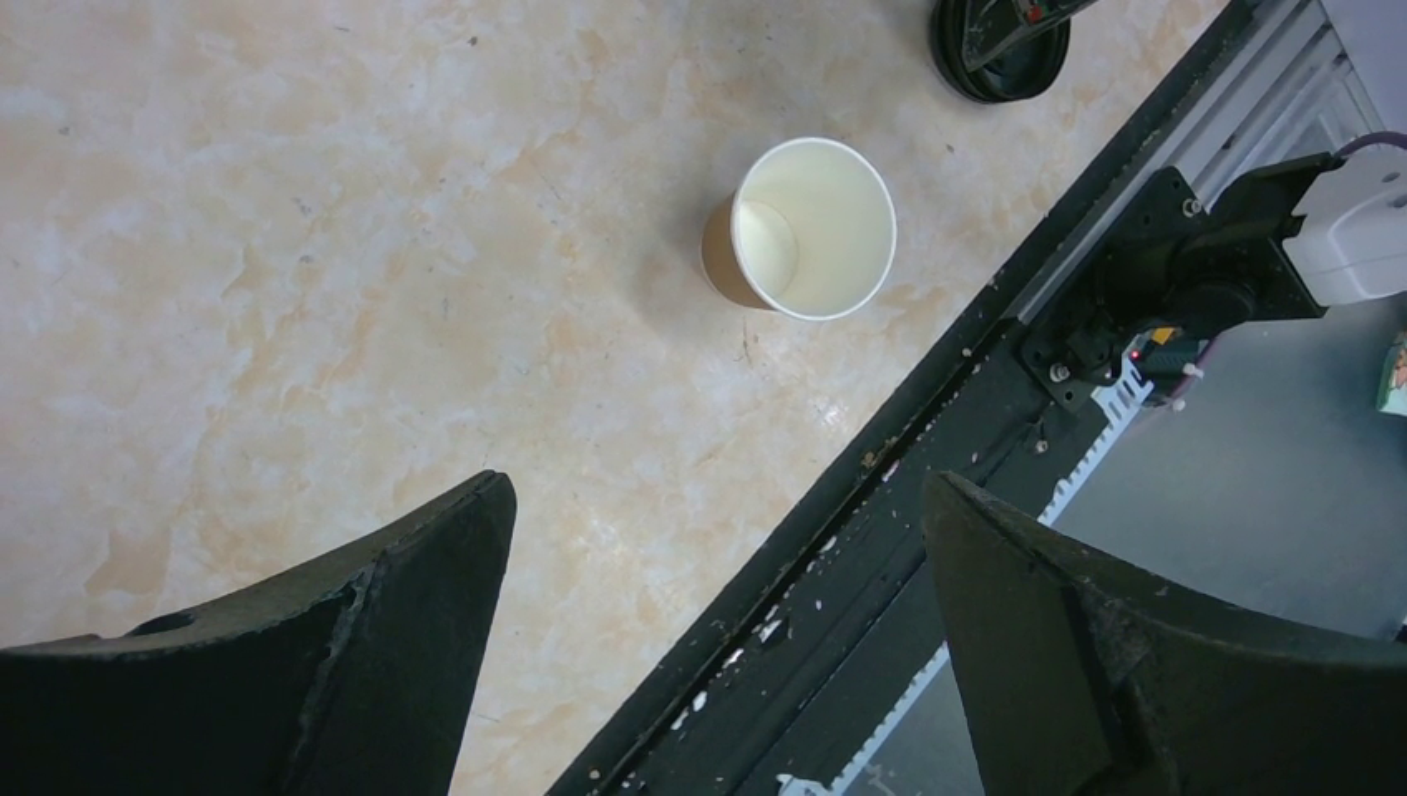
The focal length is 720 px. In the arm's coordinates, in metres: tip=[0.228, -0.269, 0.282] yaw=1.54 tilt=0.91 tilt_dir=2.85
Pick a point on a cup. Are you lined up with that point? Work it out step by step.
Cup: pixel (803, 231)
Spot straight below the gripper: (565, 430)
Error right in the image ≈ 0.138 m
Error up in the image ≈ 0.118 m
Image right, in the arm's axes = (cos(yaw), sin(yaw)) = (cos(1.54), sin(1.54)) = (0.031, 1.000)
Image up, in the arm's axes = (-sin(yaw), cos(yaw)) = (-1.000, 0.031)
Move = error right · image right + error up · image up = 0.138 · (0.031, 1.000) + 0.118 · (-1.000, 0.031) = (-0.114, 0.142) m
Target = tip + move = (0.228, -0.269) + (-0.114, 0.142) = (0.114, -0.127) m
Distance to move = √((-0.114)² + 0.142²) = 0.182 m
Lined up (within 0.02 m)? 0.182 ≥ 0.02, so no
